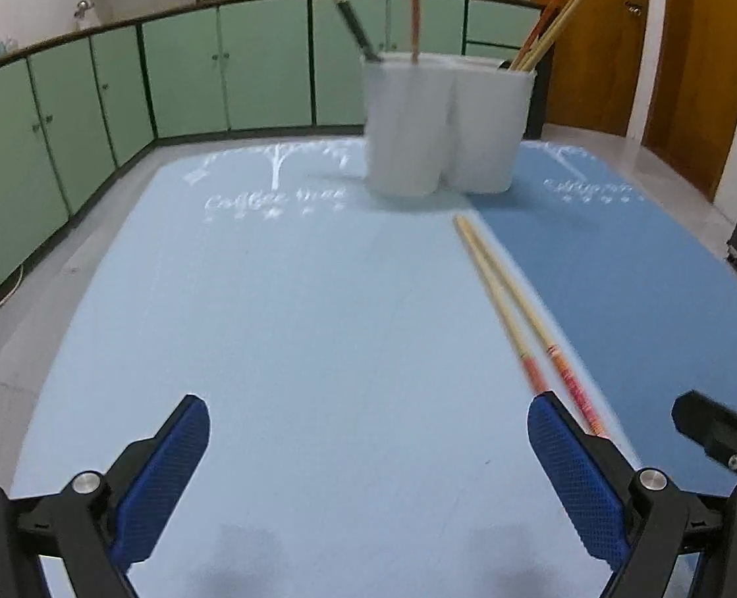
Question: How far away does the point at [324, 443] sit from the point where this was shot? Tell me briefly.
Answer: Estimated at 0.179 m.

Question: Where in the image do you see a white two-cup utensil holder, and how far from the camera (in m)?
Answer: [448, 127], 0.325 m

Question: Can you estimate how far the point at [471, 20] is from the point at [323, 216]? Tell me briefly.
Answer: About 1.795 m, straight-line.

Question: Do you see a light blue mat anywhere? Reply YES or NO.
Answer: YES

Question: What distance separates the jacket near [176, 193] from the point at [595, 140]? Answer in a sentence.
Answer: I don't see the jacket anywhere in the frame.

